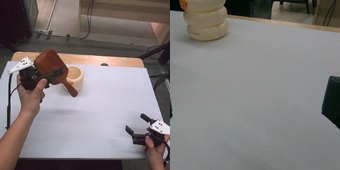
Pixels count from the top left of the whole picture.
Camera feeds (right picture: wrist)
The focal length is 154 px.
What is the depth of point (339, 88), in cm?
8.0
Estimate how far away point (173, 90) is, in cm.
22.8
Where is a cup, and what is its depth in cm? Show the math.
Pixel: (206, 19)
Opposite edges: (185, 20), (225, 20)
Apparent size = 225 − 185 = 40 px
Physical size ≈ 9.2 cm
Depth = focal length × physical size ÷ apparent size = 154 × 9.2 ÷ 40 = 35.4 cm
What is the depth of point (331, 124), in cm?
16.4
